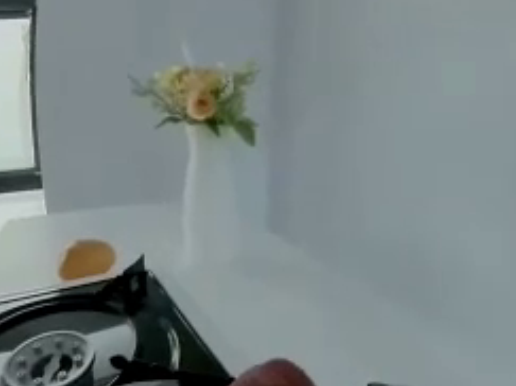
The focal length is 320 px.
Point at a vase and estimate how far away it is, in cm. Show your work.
Position in the image: (209, 191)
Opposite edges: (183, 195), (236, 195)
Apparent span = 236 − 183 = 53 px
True span ≈ 9.2 cm
Distance from the camera = focal length × true span ÷ apparent span = 320 × 9.2 ÷ 53 = 55.5 cm
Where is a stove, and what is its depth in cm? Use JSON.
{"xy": [13, 353], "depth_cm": 19.5}
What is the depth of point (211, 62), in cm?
132.0
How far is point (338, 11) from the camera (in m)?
1.03
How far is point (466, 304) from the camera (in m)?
0.78
